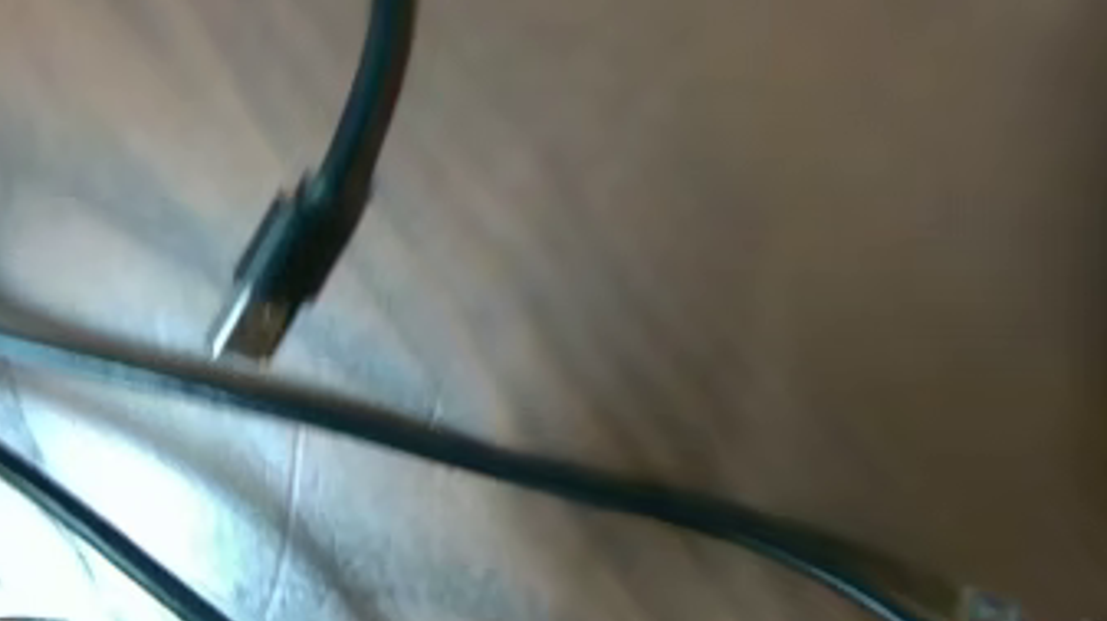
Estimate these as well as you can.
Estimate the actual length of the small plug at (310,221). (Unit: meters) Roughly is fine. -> 0.03 meters
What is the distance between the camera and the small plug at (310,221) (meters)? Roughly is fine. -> 0.19 meters
